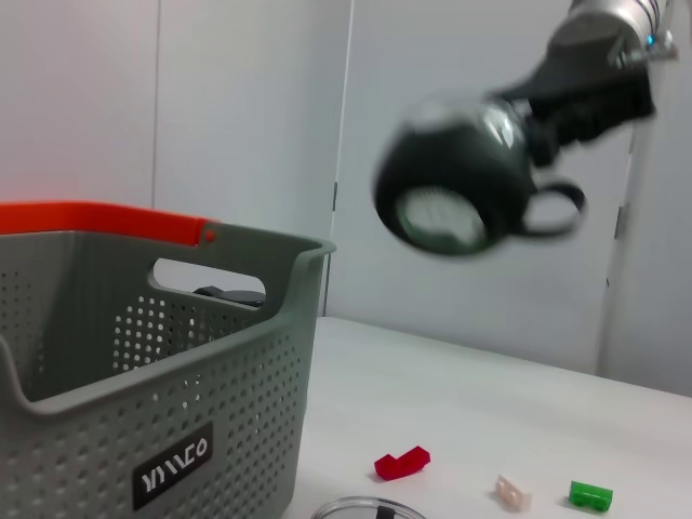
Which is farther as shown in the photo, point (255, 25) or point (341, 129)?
point (341, 129)

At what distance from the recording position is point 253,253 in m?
0.504

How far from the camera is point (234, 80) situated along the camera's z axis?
73.3 cm

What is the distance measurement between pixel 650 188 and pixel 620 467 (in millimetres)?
395

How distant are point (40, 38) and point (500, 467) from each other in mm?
512

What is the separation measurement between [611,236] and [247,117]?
49.1 cm

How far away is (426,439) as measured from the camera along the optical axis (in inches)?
24.45

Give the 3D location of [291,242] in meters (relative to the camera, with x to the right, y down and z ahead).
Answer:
(-0.035, -0.016, 0.485)

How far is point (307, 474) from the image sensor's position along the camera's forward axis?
0.535 m

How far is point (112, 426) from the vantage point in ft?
0.920

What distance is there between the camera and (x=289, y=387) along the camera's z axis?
1.408 feet

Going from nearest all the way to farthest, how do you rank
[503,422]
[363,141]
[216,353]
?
[216,353]
[503,422]
[363,141]

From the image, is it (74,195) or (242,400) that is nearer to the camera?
(242,400)

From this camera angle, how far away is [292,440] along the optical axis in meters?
0.449

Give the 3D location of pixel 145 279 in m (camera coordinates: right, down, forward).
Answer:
(-0.161, 0.013, 0.551)

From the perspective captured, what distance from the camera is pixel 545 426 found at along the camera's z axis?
26.73 inches

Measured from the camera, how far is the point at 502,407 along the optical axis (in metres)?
0.719

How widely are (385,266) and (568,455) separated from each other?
0.429m

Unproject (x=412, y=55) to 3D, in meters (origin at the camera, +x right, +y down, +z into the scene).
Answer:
(0.103, -0.292, 0.926)

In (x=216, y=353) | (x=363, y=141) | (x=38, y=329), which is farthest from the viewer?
(x=363, y=141)

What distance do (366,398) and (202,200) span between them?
277 millimetres

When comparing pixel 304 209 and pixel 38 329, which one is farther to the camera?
pixel 304 209

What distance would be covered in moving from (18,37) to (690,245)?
0.773 metres
